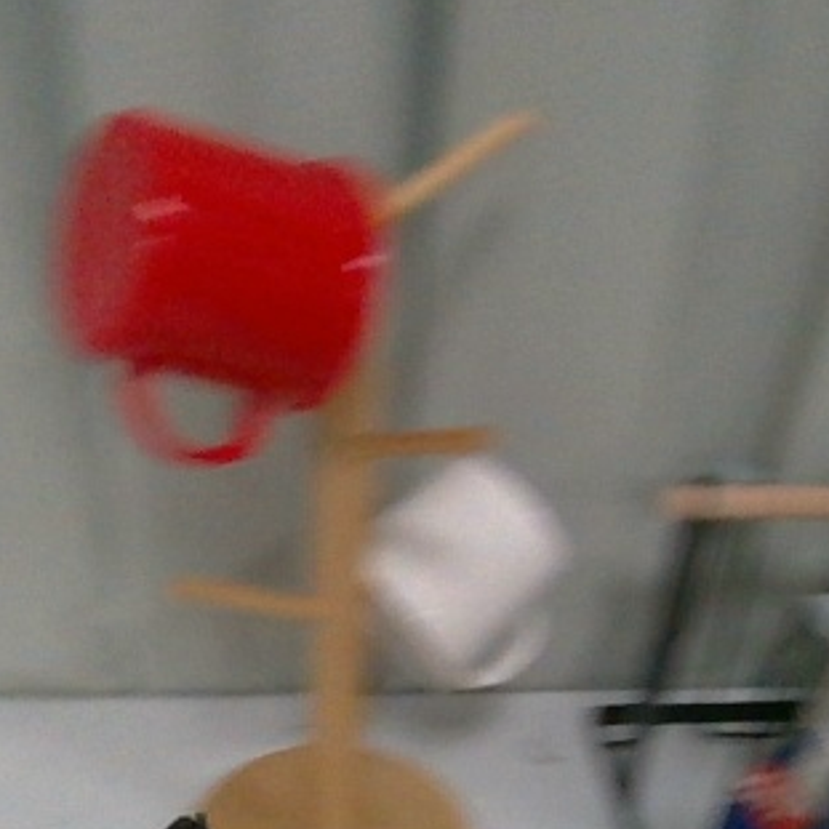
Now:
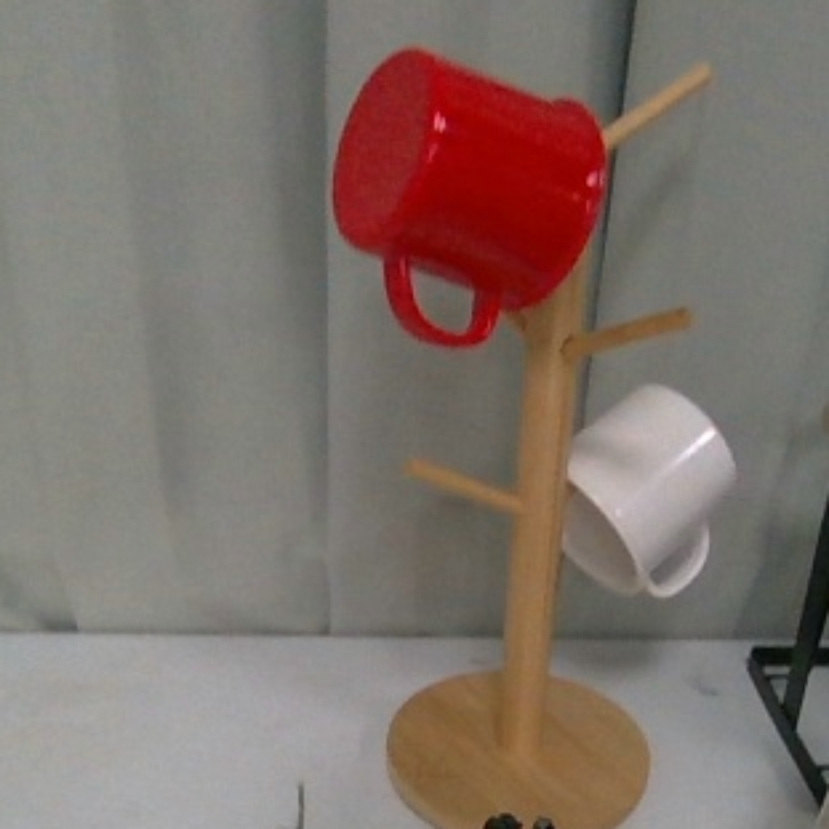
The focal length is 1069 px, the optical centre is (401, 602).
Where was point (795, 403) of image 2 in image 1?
[637, 463]
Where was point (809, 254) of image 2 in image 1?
[648, 309]
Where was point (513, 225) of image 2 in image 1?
[271, 325]
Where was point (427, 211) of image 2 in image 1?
[159, 315]
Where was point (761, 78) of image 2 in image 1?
[590, 116]
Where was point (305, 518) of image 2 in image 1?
[95, 582]
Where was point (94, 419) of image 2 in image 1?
out of view
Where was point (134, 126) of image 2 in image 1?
out of view
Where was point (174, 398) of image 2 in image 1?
out of view
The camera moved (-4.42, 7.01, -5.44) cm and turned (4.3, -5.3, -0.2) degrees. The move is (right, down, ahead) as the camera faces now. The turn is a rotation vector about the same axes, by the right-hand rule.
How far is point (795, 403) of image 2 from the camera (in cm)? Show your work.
Same point in image 1: (637, 463)
Lens distortion: small
Without the rotation = (637, 463) rotated by (-4.3, 5.3, 0.2) degrees = (742, 543)
Disparity in y = 543 − 403 = 140 px
Pixels from centre = 543 − 602 = -59 px
Depth = (focal length × move down − pixels from centre × move ahead) / disparity = (1069 × 7.01 − (-59) × (-5.44)) / 140 = (7493.69 − 320.96) / 140 = 7172.73 / 140 = 51.2 cm
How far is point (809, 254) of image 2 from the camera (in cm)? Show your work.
Same point in image 1: (648, 309)
Lens distortion: small
Without the rotation = (648, 309) rotated by (-4.3, 5.3, 0.2) degrees = (750, 388)
Disparity in y = 388 − 254 = 134 px
Pixels from centre = 388 − 602 = -214 px
Depth = (focal length × move down − pixels from centre × move ahead) / disparity = (1069 × 7.01 − (-214) × (-5.44)) / 134 = (7493.69 − 1164.16) / 134 = 6329.53 / 134 = 47.2 cm
